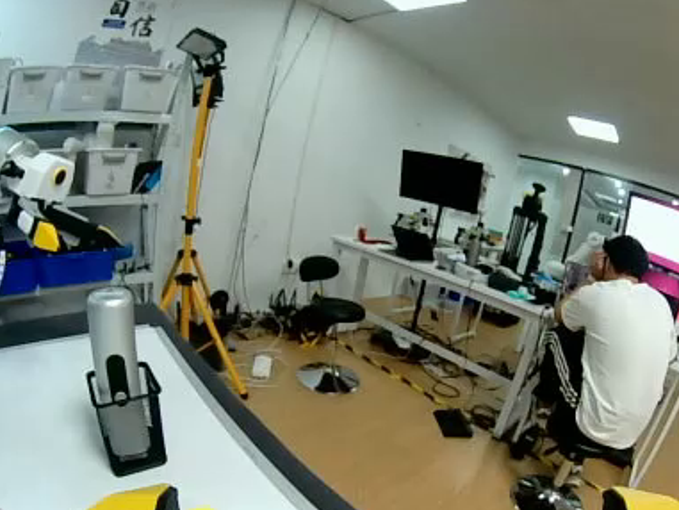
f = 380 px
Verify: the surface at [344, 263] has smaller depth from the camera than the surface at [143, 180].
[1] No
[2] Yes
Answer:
1
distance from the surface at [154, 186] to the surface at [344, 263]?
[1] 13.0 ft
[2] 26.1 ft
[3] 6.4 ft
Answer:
3
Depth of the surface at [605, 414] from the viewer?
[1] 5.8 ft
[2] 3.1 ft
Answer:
2
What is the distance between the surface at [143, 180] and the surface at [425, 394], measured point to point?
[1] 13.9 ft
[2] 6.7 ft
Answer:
2
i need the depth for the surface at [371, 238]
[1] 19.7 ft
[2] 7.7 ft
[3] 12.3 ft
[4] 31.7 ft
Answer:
3
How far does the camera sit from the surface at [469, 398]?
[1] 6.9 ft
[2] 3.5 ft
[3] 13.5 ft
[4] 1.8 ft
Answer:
1
